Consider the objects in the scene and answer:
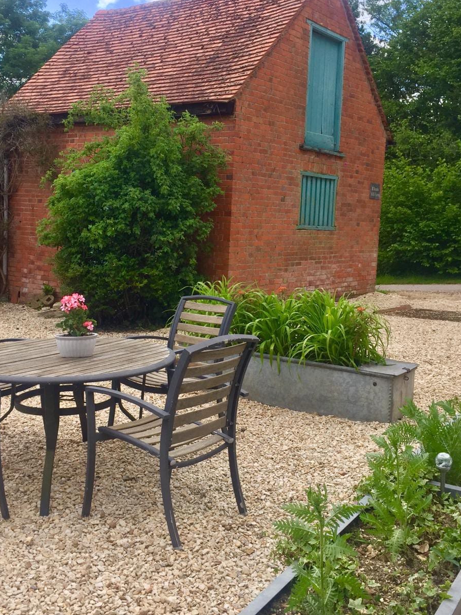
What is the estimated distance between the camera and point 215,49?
11237 millimetres

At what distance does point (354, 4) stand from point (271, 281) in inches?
1045

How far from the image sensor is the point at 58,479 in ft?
13.4

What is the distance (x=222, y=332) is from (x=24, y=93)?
9.70 metres

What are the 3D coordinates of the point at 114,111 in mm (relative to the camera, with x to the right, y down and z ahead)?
(-1832, -3097, 10159)

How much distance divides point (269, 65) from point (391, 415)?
23.7 ft

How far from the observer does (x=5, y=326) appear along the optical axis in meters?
9.65

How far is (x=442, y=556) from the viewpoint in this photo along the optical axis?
2623 mm

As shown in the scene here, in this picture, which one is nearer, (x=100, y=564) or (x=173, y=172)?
(x=100, y=564)

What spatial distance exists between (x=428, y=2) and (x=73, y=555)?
30.2 m

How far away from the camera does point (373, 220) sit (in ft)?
48.0

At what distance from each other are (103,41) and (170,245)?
6.53 m

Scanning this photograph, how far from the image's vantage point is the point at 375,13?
32382mm

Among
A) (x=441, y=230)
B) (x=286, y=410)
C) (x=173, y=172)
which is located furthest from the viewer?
(x=441, y=230)

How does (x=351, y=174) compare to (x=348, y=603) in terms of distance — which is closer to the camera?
(x=348, y=603)

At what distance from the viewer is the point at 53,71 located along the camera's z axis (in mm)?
12927

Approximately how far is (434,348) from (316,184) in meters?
4.98

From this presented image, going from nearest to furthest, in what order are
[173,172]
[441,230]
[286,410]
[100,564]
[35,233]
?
1. [100,564]
2. [286,410]
3. [173,172]
4. [35,233]
5. [441,230]

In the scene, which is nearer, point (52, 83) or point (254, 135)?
point (254, 135)

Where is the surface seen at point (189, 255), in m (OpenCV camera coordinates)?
(-0.63, -0.78, 9.78)

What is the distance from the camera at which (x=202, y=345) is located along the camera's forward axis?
3178 mm

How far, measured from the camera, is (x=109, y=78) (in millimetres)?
11906

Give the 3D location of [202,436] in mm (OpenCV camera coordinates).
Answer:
(-155, 702, 3581)
